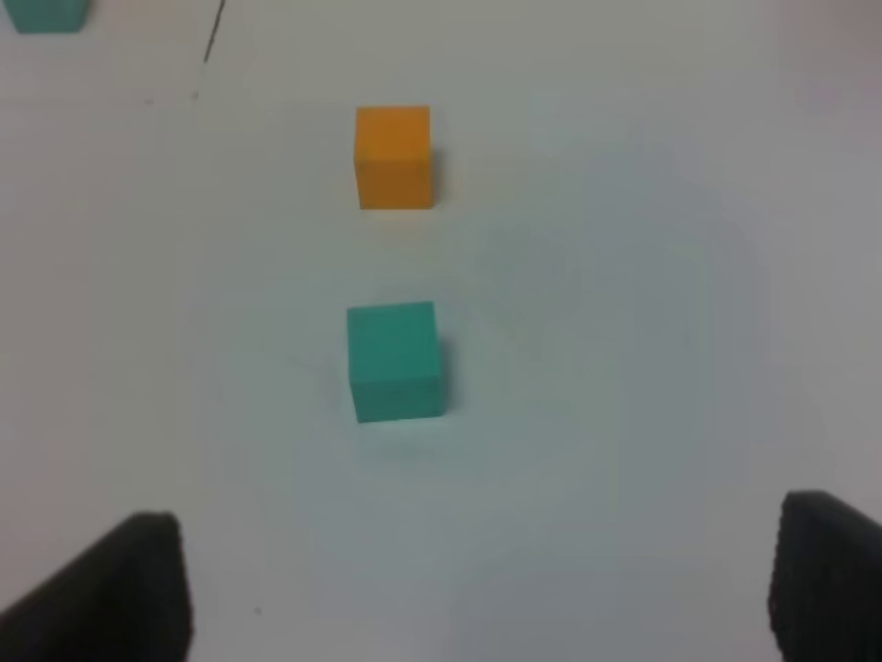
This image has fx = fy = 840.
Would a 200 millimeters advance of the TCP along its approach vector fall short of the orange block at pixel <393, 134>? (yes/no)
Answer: Yes
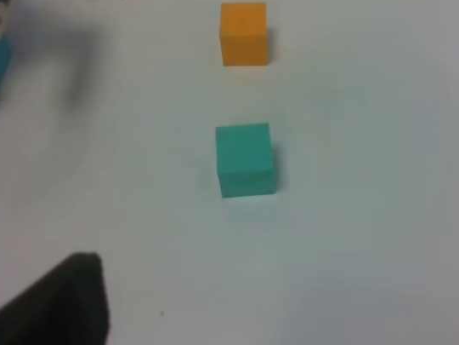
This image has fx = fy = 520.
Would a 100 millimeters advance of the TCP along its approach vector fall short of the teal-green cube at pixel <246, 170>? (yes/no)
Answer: Yes
